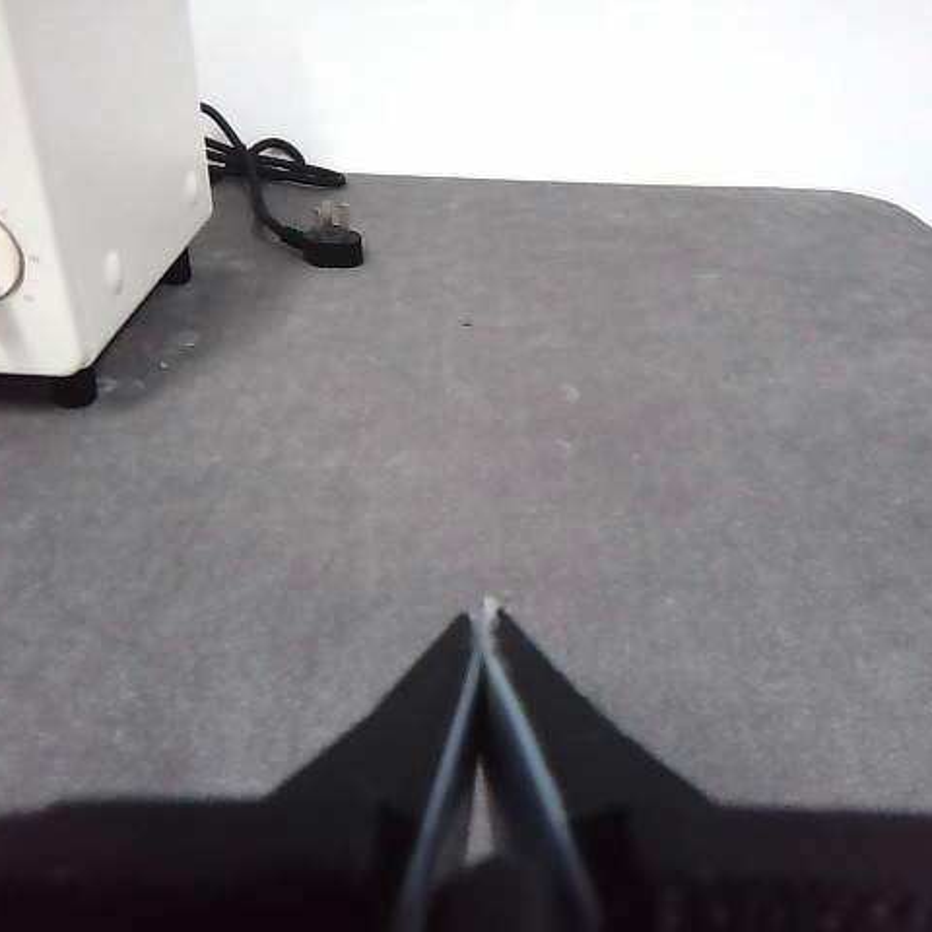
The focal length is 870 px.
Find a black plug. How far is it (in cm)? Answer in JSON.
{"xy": [329, 247], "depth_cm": 55.0}
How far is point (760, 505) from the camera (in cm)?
36.6
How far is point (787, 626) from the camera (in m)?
0.307
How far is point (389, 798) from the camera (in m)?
0.079
